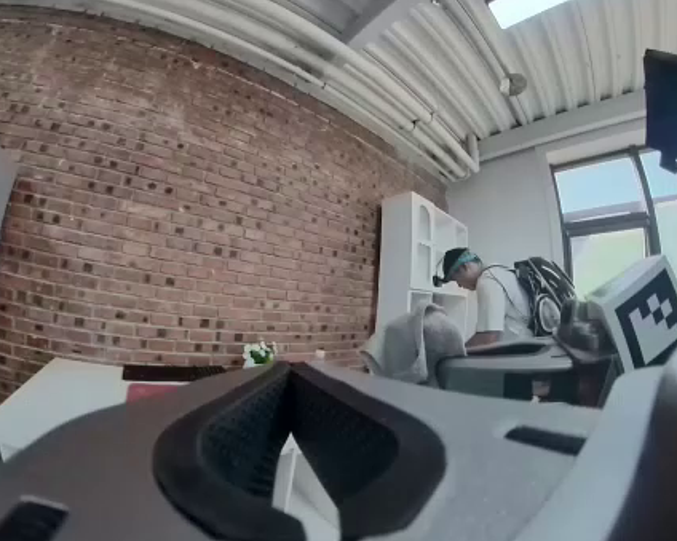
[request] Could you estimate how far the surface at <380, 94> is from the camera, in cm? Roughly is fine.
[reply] 152 cm
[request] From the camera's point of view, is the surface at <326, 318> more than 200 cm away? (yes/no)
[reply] no
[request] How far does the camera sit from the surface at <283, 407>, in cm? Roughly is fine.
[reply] 10 cm
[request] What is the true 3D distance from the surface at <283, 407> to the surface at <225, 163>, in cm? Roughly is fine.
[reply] 126 cm
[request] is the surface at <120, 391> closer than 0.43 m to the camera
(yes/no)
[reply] no
